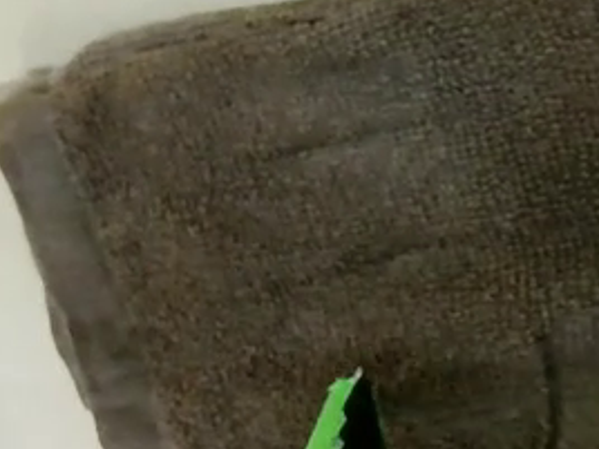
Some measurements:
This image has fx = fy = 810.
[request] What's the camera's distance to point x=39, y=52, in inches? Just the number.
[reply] 7.1
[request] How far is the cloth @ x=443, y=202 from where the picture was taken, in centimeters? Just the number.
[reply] 13.8
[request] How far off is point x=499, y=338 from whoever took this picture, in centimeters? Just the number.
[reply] 14.3
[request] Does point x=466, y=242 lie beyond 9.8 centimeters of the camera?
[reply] Yes.
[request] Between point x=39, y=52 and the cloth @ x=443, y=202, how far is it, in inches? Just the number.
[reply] 4.0
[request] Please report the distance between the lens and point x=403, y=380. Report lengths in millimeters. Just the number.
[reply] 154
